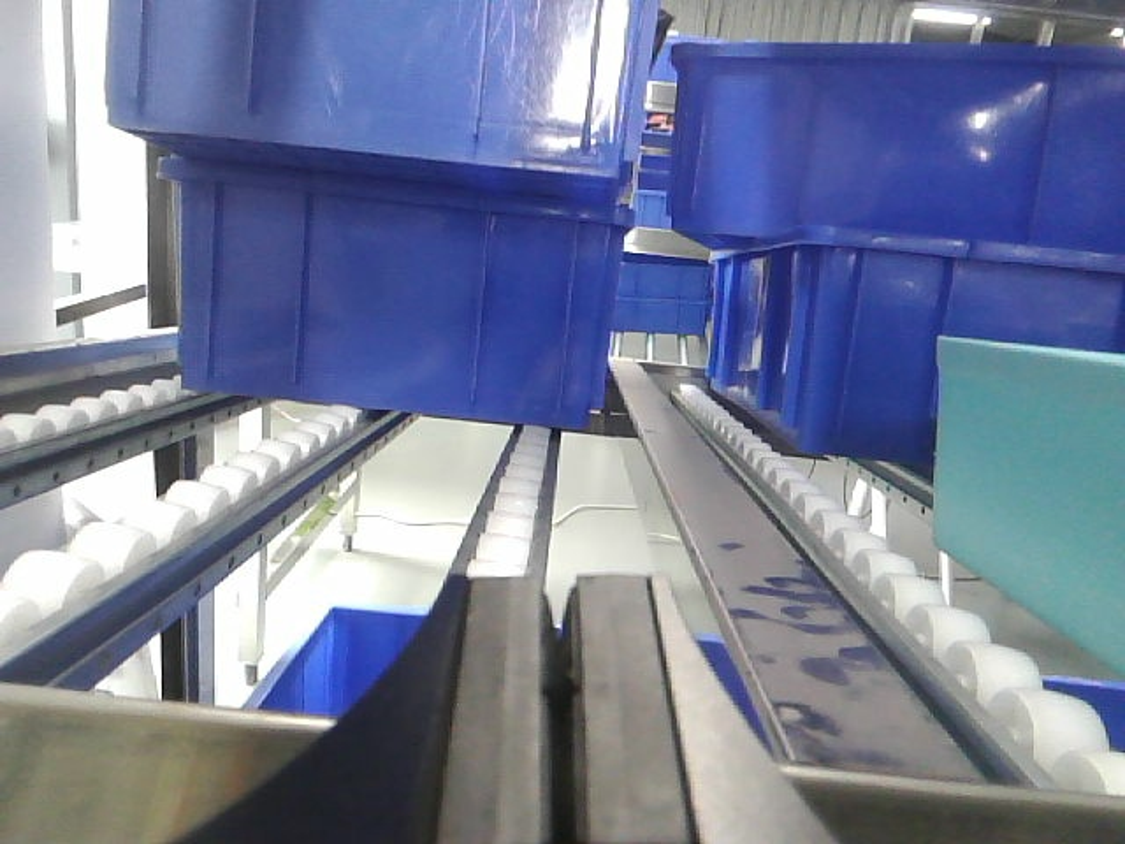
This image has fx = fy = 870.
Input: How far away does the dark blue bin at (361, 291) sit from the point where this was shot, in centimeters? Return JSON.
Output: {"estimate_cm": 65.0}
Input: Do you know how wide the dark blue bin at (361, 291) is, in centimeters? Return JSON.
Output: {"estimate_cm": 16.9}
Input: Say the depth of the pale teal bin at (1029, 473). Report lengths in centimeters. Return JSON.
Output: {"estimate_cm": 39.2}
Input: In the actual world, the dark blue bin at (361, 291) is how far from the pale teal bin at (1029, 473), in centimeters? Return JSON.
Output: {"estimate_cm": 45.1}
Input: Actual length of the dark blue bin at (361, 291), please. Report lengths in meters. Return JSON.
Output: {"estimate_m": 0.317}
